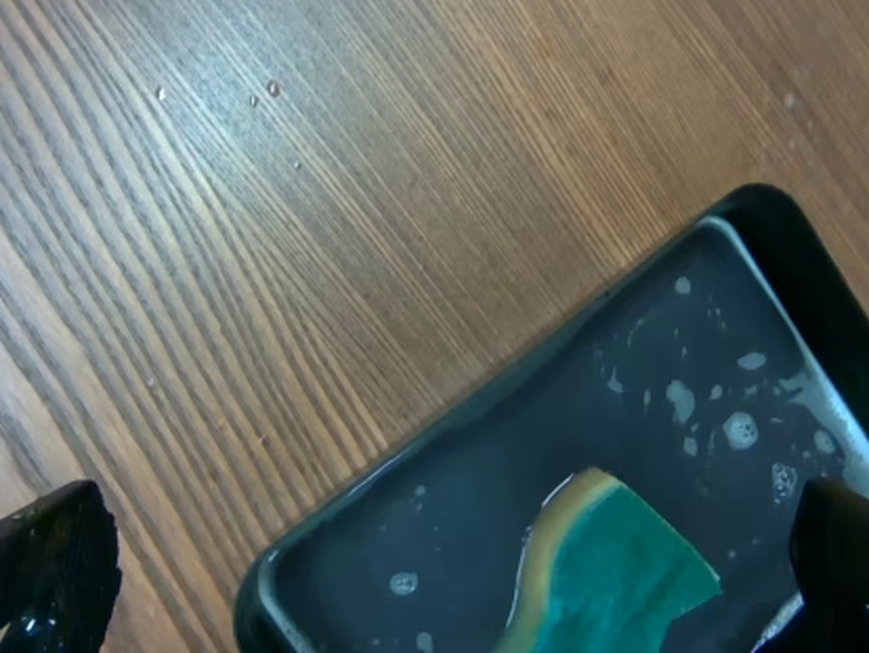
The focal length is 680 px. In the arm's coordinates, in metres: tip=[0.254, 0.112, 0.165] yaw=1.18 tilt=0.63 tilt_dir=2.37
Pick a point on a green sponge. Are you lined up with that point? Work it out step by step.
Green sponge: pixel (613, 572)
Where the gripper would land if lowered straight down: (333, 416)
Error right in the image ≈ 0.105 m
Error up in the image ≈ -0.057 m
Image right, in the arm's axes = (cos(yaw), sin(yaw)) = (cos(1.18), sin(1.18)) = (0.381, 0.925)
Image up, in the arm's axes = (-sin(yaw), cos(yaw)) = (-0.925, 0.381)
Move = error right · image right + error up · image up = 0.105 · (0.381, 0.925) + (-0.057) · (-0.925, 0.381) = (0.093, 0.075) m
New position = tip + move = (0.254, 0.112) + (0.093, 0.075) = (0.347, 0.187) m
Length of the move = √(0.093² + 0.075²) = 0.119 m
Lined up (within 0.02 m)? 0.119 ≥ 0.02, so no
